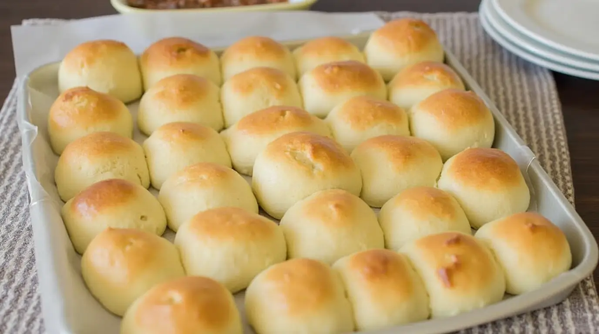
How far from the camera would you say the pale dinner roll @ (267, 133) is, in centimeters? 57.0 centimeters.
